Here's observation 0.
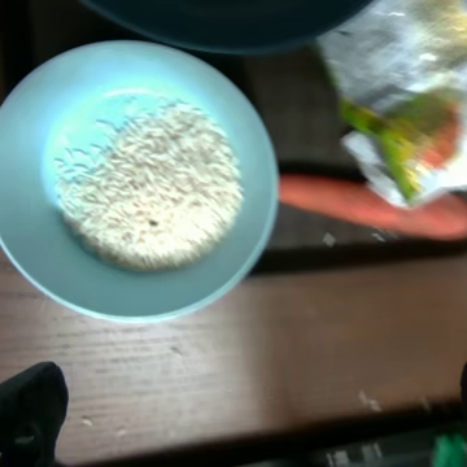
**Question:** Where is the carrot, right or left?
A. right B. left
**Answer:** A

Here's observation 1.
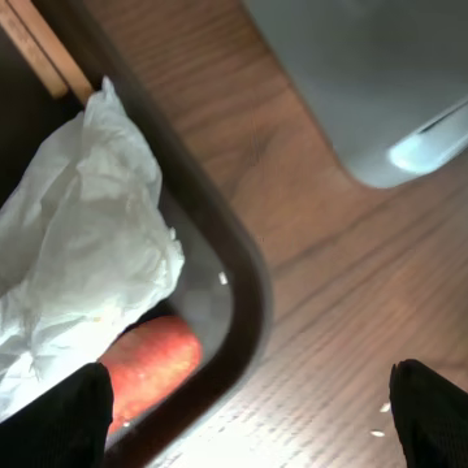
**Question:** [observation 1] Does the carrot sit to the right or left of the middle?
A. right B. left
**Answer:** B

